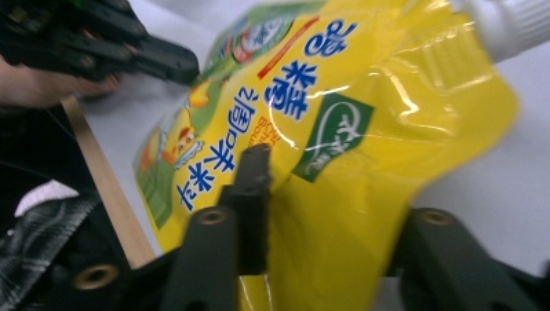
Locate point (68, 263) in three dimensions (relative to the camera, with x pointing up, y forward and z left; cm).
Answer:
(-10.0, 27.9, 19.2)

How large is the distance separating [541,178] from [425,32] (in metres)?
0.068

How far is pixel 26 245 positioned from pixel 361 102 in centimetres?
35.1

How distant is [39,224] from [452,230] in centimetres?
37.9

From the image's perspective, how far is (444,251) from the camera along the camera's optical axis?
0.197 ft

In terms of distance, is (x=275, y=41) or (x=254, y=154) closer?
(x=254, y=154)

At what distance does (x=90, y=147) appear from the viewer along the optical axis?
27.5 centimetres

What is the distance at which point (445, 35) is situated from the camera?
0.078 meters

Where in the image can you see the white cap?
(517, 19)

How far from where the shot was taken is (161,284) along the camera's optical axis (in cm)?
6.6

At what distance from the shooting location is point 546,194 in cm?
9.8

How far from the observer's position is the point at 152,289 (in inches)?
2.55

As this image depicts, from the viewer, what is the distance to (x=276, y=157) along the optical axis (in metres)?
0.103

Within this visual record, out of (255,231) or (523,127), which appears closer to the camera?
(255,231)

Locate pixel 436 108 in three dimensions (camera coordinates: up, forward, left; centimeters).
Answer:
(1.3, 7.8, -4.3)

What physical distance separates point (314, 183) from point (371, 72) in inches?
1.40

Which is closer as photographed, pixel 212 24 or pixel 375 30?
pixel 375 30

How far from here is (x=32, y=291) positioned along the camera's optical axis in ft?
0.863
